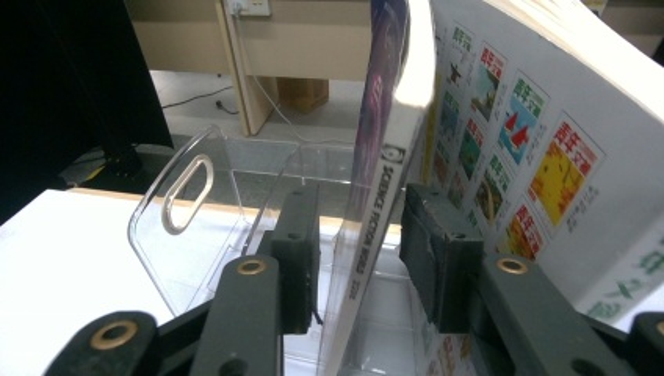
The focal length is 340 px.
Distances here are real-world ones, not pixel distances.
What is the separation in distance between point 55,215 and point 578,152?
0.550 m

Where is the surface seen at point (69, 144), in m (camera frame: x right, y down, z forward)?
(-1.089, -0.182, 1.403)

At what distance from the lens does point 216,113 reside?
1.989m

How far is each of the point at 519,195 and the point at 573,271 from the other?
0.040 metres

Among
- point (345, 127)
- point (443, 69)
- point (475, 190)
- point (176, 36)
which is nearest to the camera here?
point (475, 190)

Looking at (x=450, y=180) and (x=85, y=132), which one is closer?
(x=450, y=180)

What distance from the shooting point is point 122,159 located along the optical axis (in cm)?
147.0

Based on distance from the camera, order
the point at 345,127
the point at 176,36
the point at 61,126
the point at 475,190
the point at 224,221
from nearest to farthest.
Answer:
the point at 475,190 → the point at 224,221 → the point at 61,126 → the point at 176,36 → the point at 345,127

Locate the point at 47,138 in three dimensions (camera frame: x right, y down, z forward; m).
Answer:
(-1.095, -0.193, 1.302)

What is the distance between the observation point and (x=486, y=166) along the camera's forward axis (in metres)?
0.162

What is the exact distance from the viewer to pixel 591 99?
0.094 metres

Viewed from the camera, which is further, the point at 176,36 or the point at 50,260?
the point at 176,36

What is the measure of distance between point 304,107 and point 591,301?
195.2cm

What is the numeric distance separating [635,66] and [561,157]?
0.098 feet

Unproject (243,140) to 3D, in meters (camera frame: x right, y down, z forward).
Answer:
(-0.086, -0.047, 0.333)

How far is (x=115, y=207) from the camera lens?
447 mm

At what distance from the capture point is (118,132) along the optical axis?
141.7 cm

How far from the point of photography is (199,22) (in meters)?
1.452

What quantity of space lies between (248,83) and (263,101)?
0.198 m

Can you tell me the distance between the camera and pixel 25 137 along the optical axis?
122.2 cm

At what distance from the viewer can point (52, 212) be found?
0.442m

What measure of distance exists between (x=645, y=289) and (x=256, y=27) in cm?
156.9
